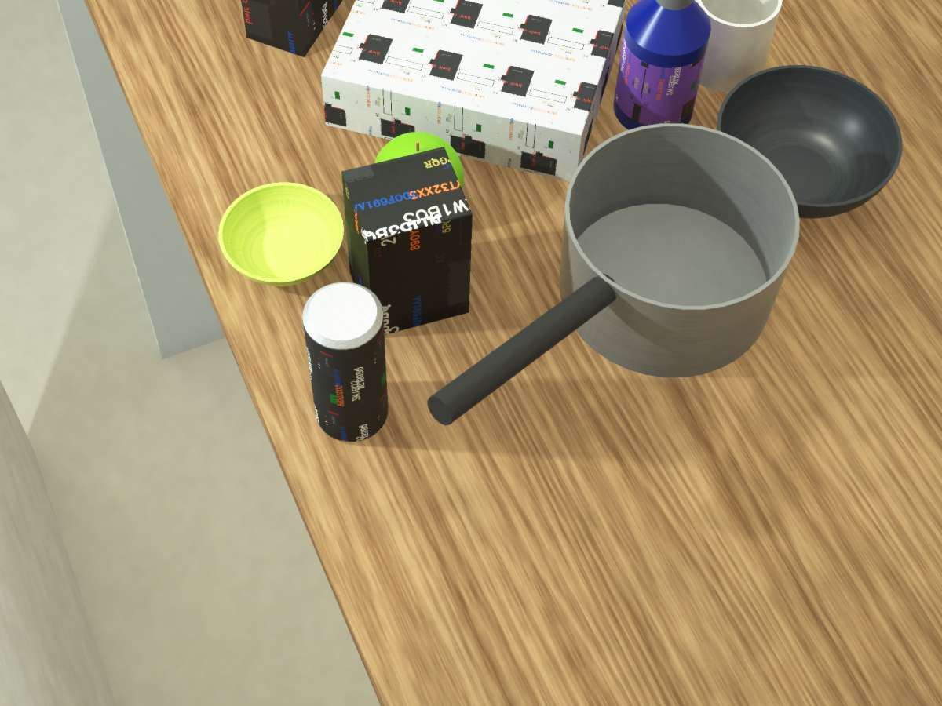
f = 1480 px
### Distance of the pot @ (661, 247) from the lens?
3.8ft.

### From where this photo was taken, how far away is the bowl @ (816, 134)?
4.0ft.

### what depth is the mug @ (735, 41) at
4.0ft.

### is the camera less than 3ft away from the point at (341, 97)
No.

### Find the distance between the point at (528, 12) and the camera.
4.0ft.

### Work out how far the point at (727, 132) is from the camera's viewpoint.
3.9ft.

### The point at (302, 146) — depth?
4.0ft.

